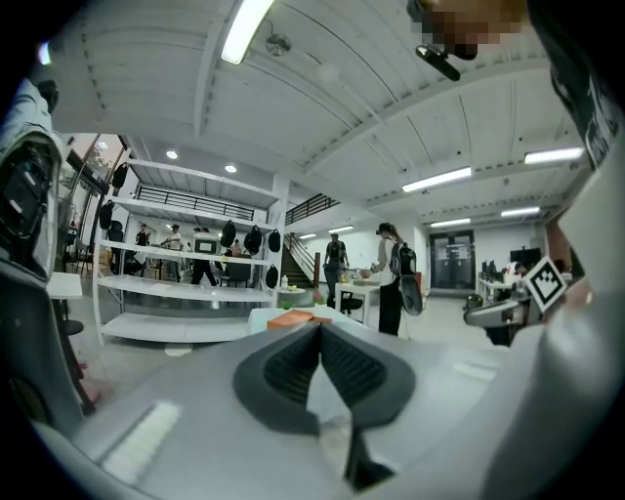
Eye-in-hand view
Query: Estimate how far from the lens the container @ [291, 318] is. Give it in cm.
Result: About 69.5 cm.
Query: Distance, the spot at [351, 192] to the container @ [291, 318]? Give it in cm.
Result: It comes to 358.0 cm.
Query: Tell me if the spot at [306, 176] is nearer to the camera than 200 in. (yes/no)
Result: Yes.
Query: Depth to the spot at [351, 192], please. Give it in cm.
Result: It's 361.2 cm away.
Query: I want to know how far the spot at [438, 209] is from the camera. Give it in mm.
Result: Somewhere near 3806 mm.
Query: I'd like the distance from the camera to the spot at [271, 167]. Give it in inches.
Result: Around 92.9 in.
